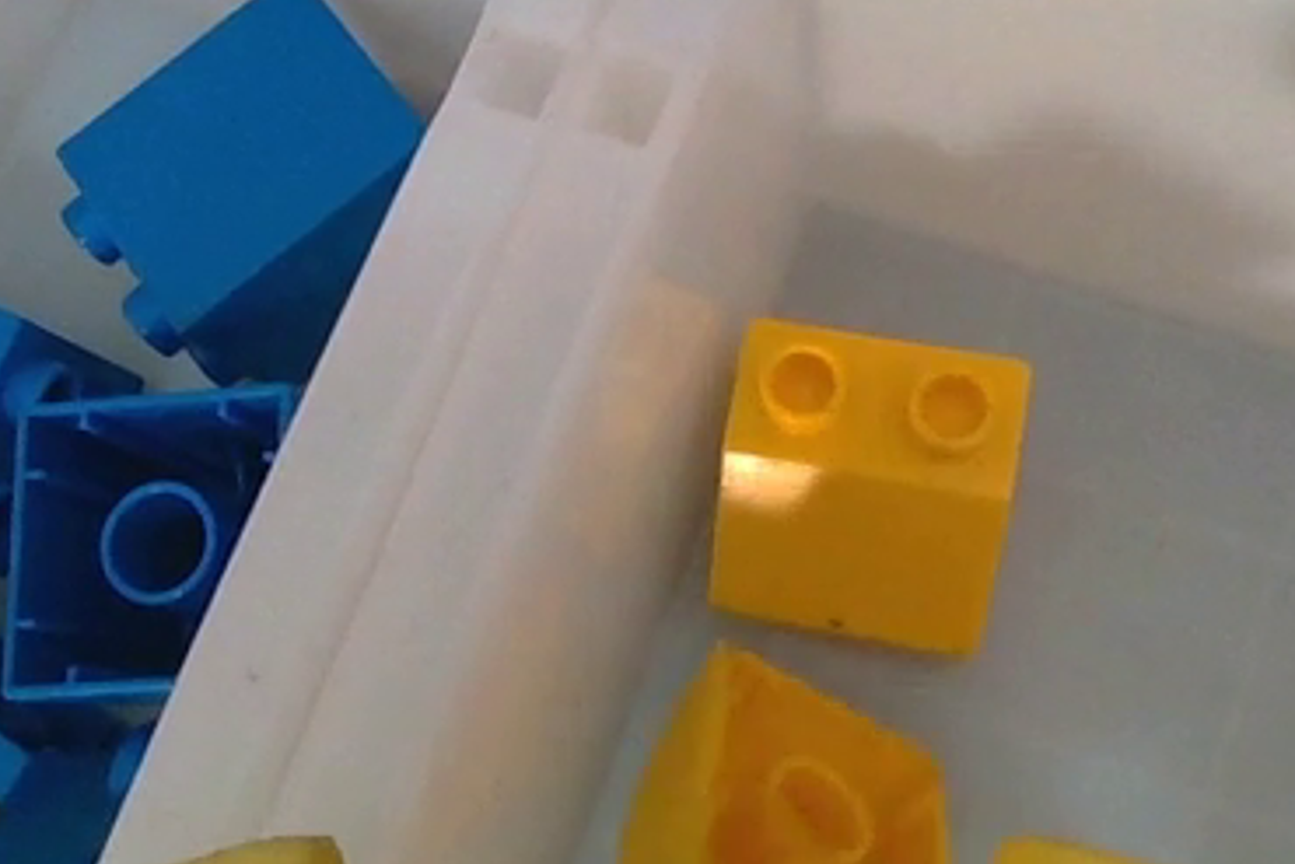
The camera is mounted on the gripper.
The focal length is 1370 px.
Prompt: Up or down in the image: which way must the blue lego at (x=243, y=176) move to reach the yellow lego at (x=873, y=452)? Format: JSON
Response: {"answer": "down"}

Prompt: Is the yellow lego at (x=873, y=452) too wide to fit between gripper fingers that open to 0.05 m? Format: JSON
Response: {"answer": false}

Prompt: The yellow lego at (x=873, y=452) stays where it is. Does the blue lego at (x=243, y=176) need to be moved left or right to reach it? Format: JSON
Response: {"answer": "right"}

